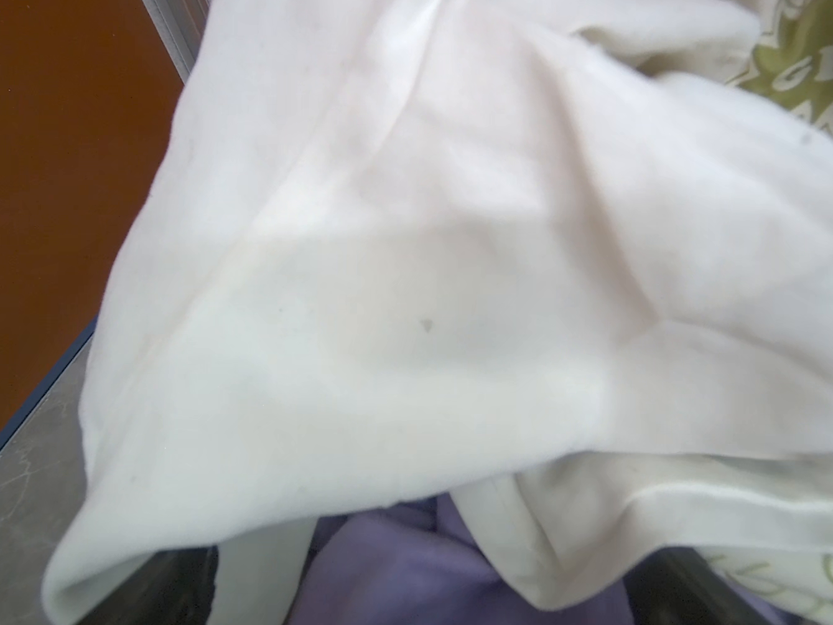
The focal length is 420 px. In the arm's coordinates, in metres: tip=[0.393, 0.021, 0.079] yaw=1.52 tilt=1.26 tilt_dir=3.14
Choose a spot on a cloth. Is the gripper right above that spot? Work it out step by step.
Cloth: pixel (407, 588)
Spot straight below the gripper: (430, 571)
Gap right in the image: about -0.006 m
Gap up in the image: about -0.002 m
Image right, in the arm's axes = (cos(yaw), sin(yaw)) = (cos(1.52), sin(1.52)) = (0.051, 0.999)
Image up, in the arm's axes = (-sin(yaw), cos(yaw)) = (-0.999, 0.051)
Move = gap right * image right + gap up * image up = -0.006 * (0.051, 0.999) + (-0.002) * (-0.999, 0.051) = (0.002, -0.006) m
Target = tip + move = (0.393, 0.021) + (0.002, -0.006) = (0.395, 0.015) m
Length of the move = sqrt(0.002^2 + (-0.006)^2) = 0.006 m
Lined up (within 0.02 m)? 0.006 < 0.02, so yes
